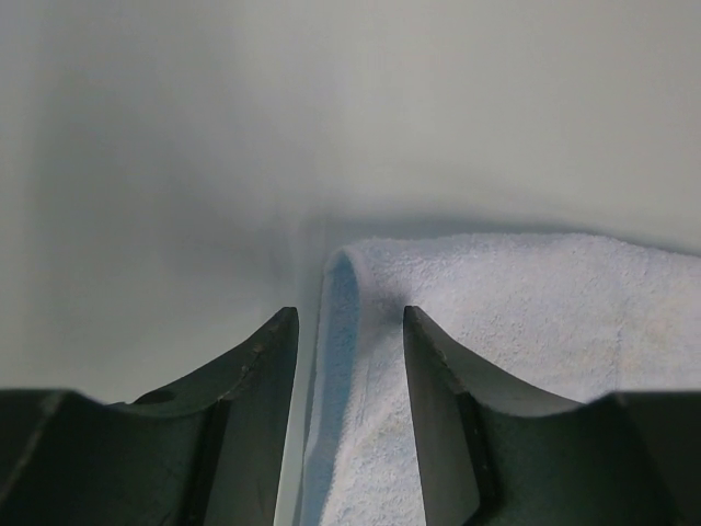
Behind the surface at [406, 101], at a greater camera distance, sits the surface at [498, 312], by 3.3 cm.
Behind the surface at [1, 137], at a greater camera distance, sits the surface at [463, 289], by 7.2 cm.
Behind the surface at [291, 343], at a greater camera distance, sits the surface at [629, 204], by 9.4 cm.
